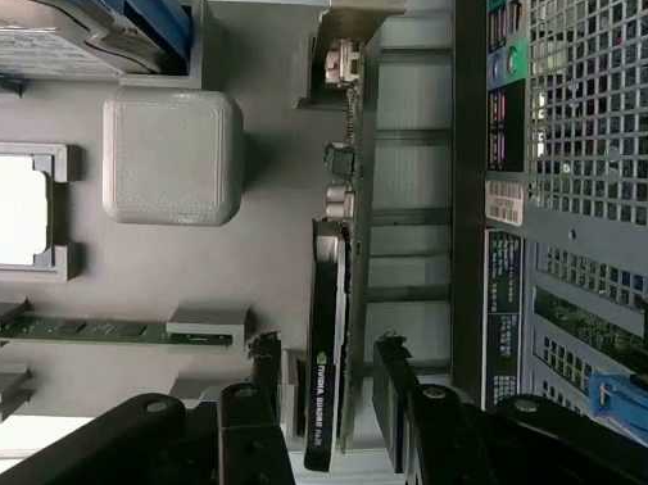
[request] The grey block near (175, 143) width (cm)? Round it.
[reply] 3
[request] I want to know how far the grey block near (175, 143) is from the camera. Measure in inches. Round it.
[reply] 4
